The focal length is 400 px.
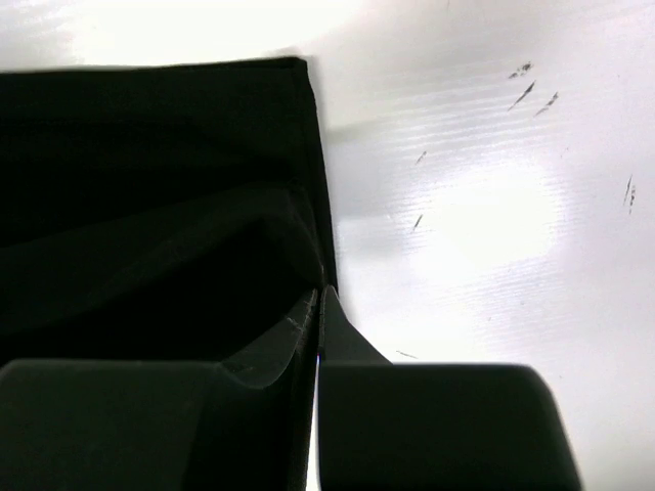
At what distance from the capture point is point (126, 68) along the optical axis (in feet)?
0.578

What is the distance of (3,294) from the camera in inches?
8.35

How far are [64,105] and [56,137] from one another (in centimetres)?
1.5

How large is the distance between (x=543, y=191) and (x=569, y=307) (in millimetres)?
88

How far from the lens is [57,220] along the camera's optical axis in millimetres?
199

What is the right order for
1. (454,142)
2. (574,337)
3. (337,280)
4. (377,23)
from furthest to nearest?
(574,337), (337,280), (454,142), (377,23)

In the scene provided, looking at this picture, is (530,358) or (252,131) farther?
(530,358)

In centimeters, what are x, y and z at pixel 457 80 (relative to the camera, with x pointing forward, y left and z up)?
(18.8, -5.7, 7.6)

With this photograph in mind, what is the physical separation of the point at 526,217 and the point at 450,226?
43 mm

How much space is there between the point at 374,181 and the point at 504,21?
0.092m

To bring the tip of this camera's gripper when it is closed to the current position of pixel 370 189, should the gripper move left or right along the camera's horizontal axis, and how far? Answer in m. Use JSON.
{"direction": "right", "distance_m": 0.024}

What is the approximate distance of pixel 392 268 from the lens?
0.235m

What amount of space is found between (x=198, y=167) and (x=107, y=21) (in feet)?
0.227

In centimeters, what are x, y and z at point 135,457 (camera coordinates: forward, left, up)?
(2.9, 1.5, -1.6)

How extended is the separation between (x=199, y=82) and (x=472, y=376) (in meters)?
0.182

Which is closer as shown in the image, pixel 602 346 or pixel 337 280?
pixel 337 280

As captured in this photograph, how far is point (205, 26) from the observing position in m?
0.171

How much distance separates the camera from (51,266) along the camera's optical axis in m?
0.207

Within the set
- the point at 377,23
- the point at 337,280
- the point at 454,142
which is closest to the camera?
the point at 377,23

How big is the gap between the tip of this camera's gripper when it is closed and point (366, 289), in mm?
95

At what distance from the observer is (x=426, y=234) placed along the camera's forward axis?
0.225 m

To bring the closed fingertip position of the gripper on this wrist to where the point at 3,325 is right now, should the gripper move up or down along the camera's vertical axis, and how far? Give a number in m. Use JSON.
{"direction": "down", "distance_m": 0.027}

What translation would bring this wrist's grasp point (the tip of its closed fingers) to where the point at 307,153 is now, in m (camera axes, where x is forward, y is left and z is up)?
(0.044, 0.008, 0.062)

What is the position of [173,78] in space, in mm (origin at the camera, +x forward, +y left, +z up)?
(177, 72, 73)

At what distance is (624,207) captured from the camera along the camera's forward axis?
8.86 inches

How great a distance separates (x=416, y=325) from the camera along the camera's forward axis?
256mm

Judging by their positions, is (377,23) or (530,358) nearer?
(377,23)
